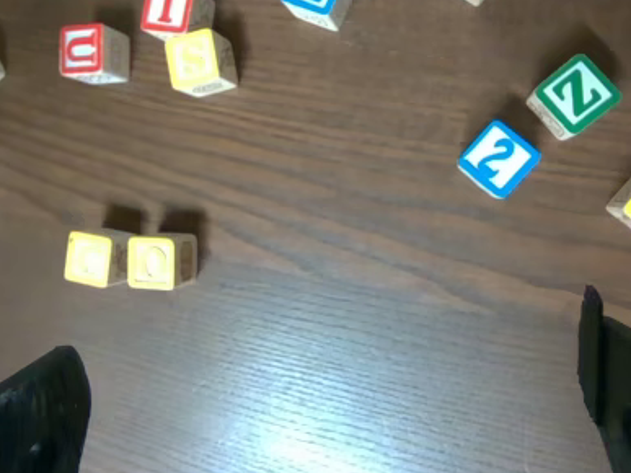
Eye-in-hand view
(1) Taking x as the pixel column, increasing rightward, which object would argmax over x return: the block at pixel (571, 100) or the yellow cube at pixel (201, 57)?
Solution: The block.
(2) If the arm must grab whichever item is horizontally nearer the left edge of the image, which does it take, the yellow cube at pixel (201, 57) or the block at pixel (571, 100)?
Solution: The yellow cube.
